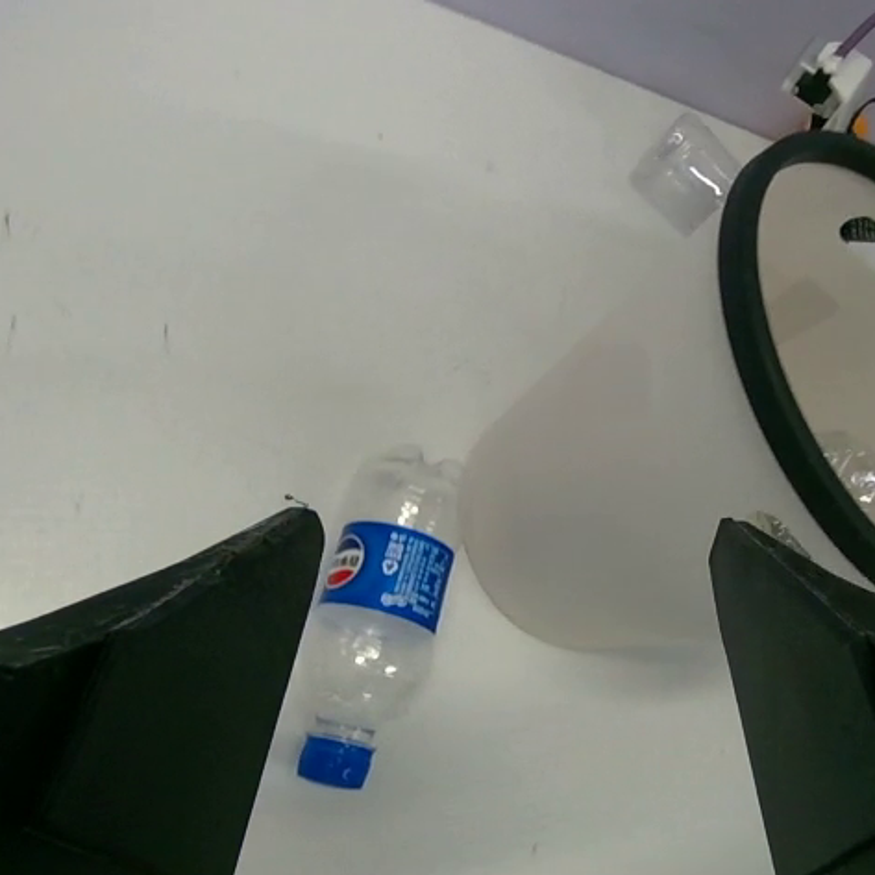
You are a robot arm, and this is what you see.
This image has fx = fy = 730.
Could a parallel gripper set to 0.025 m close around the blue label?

nope

